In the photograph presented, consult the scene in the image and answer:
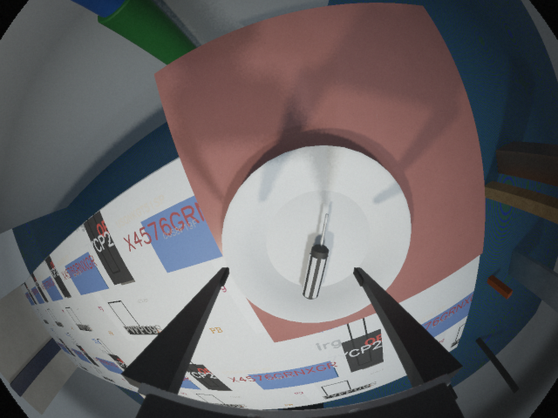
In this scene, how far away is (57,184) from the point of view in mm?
594

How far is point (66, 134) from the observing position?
38.1cm

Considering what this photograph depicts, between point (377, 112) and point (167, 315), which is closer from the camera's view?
point (377, 112)

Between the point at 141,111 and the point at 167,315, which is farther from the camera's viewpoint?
the point at 141,111

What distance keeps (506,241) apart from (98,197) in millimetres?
3133

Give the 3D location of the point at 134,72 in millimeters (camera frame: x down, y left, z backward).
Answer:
(-380, 402, -372)

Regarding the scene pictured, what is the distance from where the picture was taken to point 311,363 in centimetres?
29.2

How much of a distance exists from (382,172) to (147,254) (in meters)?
0.316

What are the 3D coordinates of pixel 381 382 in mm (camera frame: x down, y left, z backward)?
(428, -252, -322)

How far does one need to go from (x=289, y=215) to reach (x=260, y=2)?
52.5cm

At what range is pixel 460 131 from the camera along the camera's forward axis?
18.5 cm

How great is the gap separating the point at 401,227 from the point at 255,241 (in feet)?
0.548

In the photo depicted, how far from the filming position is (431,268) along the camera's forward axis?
23.6 cm

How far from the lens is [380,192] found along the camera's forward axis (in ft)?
0.646

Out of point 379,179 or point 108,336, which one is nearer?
point 379,179

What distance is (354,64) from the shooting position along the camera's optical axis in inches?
6.93

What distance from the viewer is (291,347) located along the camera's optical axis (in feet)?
0.915
